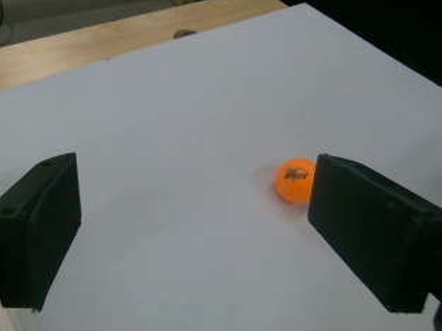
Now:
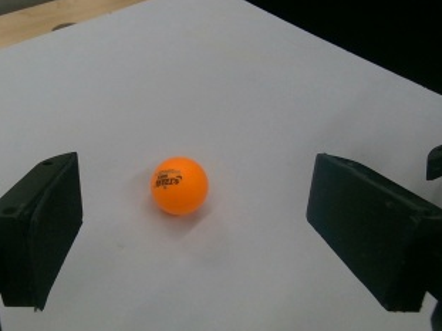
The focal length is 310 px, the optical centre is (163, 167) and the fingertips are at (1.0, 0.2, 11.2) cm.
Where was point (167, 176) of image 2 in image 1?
[296, 171]
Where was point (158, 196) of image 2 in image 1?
[283, 186]
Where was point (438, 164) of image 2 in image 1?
out of view
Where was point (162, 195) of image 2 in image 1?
[288, 186]
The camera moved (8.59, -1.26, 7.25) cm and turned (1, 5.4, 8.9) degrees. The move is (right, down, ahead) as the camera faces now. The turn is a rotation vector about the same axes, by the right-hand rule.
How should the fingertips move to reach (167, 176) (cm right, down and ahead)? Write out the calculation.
Match in image 1: (296, 171)
Lens distortion: small
With the camera's turn undone = (296, 171) rotated by (-1, -5.4, -8.9) degrees = (262, 158)
Disparity in x = 262 − 167 = 95 px
Pixels from centre = 262 − 163 = 99 px
Depth = (focal length × move right − pixels from centre × move ahead) / disparity = (310 × 8.59 − 99 × 7.25) / 95 = (2662.9 − 717.75) / 95 = 1945.15 / 95 = 20.5 cm
Right of the camera = (x − centre x) × depth / focal length = (167 − 163) × 20.5 / 310 = 0.3 cm
Down from the camera = (y − centre y) × depth / focal length = (176 − 167) × 20.5 / 310 = 0.6 cm
Offset = (right, down, depth) − fingertips = (0.3, 0.6, 20.5) − (1.0, 0.2, 11.2) = (-0.7, 0.4, 9.3) cm
Between the fingers? no
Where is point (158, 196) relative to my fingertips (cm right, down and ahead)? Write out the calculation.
Match in image 1: (283, 186)
Lens distortion: small
With the camera's turn undone = (283, 186) rotated by (-1, -5.4, -8.9) degrees = (253, 175)
Disparity in x = 253 − 158 = 95 px
Pixels from centre = 253 − 163 = 90 px
Depth = (focal length × move right − pixels from centre × move ahead) / disparity = (310 × 8.59 − 90 × 7.25) / 95 = (2662.9 − 652.5) / 95 = 2010.4 / 95 = 21.2 cm
Right of the camera = (x − centre x) × depth / focal length = (158 − 163) × 21.2 / 310 = -0.3 cm
Down from the camera = (y − centre y) × depth / focal length = (196 − 167) × 21.2 / 310 = 2.0 cm
Offset = (right, down, depth) − fingertips = (-0.3, 2.0, 21.2) − (1.0, 0.2, 11.2) = (-1.3, 1.8, 10.0) cm
Between the fingers? no
